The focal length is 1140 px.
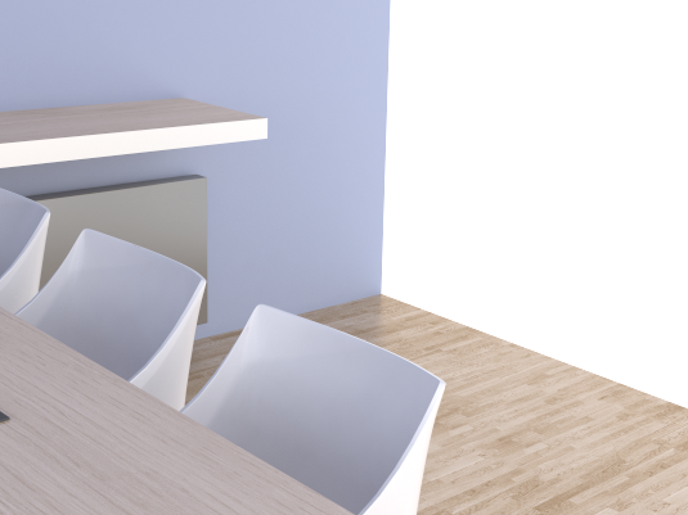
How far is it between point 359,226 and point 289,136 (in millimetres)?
505

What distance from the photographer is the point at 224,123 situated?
3319 millimetres

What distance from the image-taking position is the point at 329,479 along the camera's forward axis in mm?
1831

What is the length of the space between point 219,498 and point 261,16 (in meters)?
2.69

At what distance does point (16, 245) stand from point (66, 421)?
1137mm

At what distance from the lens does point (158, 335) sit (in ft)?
7.30

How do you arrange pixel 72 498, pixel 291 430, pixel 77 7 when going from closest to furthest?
pixel 72 498 → pixel 291 430 → pixel 77 7

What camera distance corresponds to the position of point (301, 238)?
420 cm

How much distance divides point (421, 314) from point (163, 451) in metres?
2.80

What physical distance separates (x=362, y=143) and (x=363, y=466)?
2.62 meters

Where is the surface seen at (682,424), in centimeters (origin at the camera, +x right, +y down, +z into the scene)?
(101, 50, 335)

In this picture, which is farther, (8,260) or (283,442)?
(8,260)

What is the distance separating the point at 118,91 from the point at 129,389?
2.03m

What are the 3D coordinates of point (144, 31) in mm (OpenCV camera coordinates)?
(-617, -707, 3607)

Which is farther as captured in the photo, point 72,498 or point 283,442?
point 283,442

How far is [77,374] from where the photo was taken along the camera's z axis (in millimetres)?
1801

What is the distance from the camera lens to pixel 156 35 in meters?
3.63

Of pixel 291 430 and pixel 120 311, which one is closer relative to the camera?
pixel 291 430

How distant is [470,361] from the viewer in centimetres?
384

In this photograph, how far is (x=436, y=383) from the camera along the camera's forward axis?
1.60 metres

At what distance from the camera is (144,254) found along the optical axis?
227 centimetres

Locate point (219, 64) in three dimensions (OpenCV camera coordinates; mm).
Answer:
(-410, -639, 3808)

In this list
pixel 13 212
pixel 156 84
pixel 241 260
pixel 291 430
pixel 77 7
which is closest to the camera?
pixel 291 430
